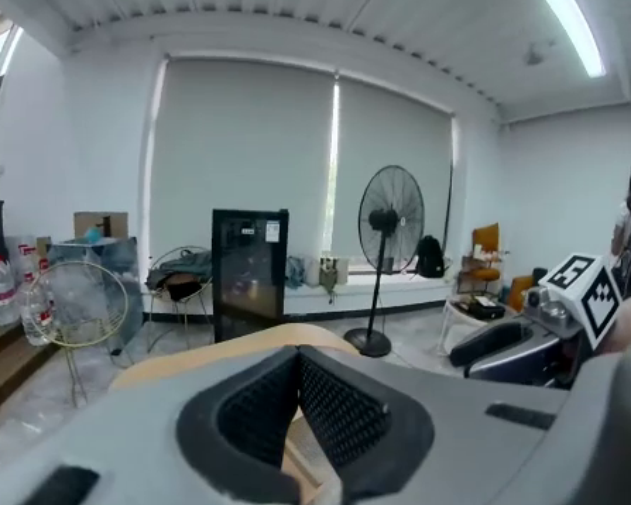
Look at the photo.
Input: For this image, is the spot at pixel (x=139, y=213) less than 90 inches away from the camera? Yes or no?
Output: yes
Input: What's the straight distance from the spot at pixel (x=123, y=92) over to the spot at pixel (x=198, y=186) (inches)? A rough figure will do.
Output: That's roughly 45 inches.
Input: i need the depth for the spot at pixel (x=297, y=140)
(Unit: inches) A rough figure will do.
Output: I'd say 74 inches.
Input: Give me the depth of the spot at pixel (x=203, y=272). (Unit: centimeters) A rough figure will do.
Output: Its depth is about 146 centimeters.
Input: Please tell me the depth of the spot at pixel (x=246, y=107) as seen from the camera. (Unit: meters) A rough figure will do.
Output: It's 1.68 meters away.
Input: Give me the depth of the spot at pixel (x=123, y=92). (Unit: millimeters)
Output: Depth: 1123 millimeters.
